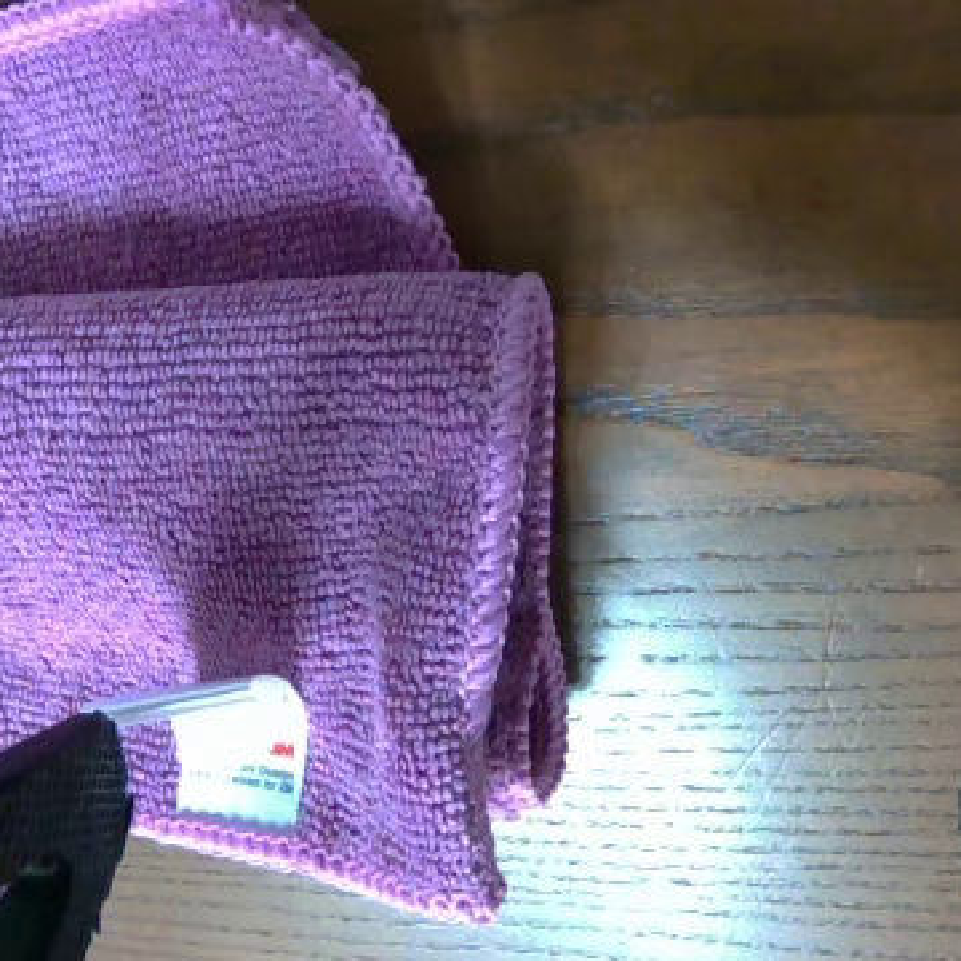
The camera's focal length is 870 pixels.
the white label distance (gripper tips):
5 cm
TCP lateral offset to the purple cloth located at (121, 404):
left by 5 cm
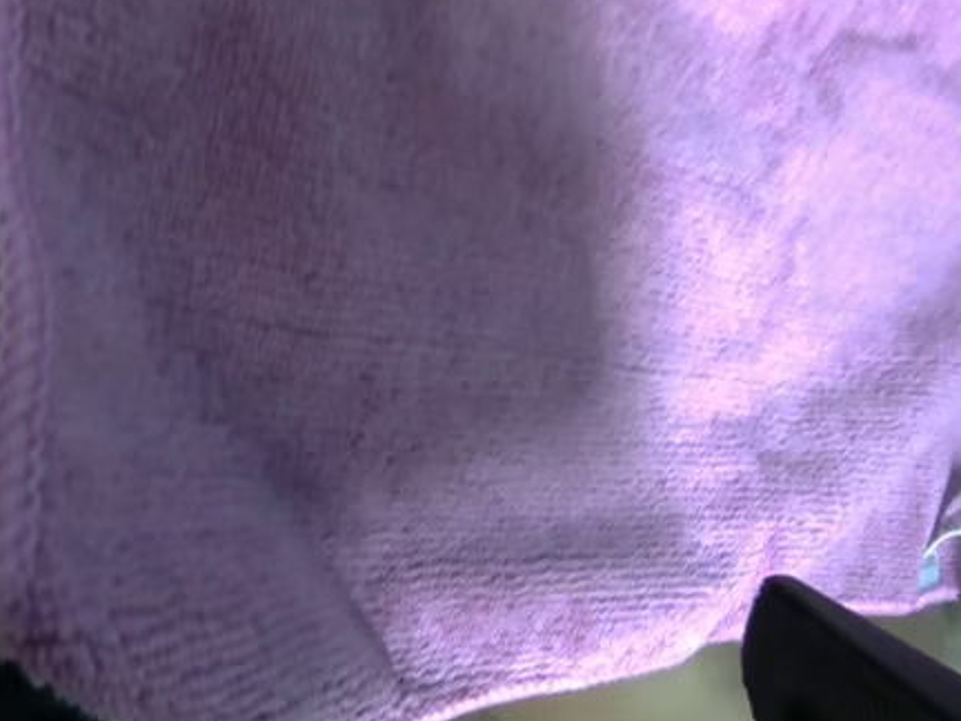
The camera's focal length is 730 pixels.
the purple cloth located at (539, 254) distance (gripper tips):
6 cm
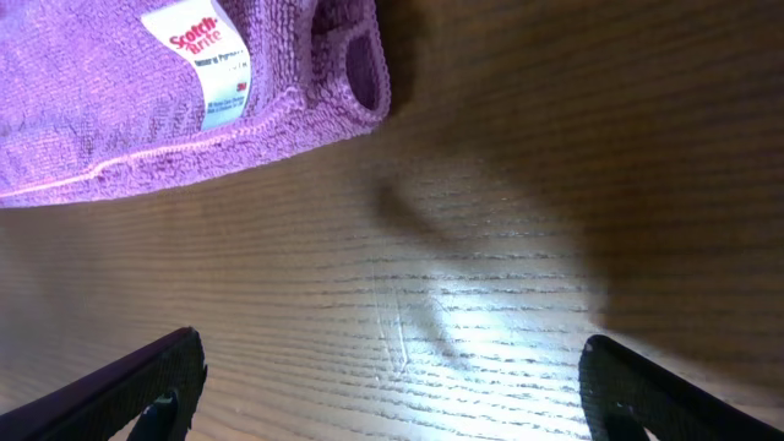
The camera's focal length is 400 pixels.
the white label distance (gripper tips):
10 cm
